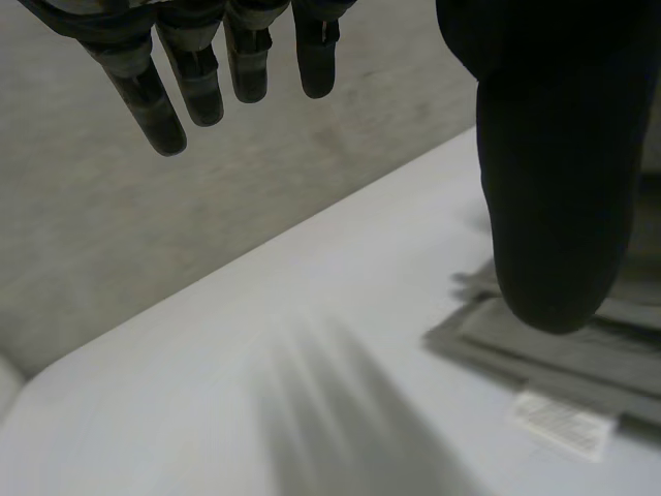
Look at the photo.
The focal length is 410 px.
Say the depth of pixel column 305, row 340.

391 mm.

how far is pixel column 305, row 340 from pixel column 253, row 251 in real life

311 mm.

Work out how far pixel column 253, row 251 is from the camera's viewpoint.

672 mm.

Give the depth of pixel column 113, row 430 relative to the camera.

389 mm.

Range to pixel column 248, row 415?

330 mm.

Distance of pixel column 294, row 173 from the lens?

677 mm.

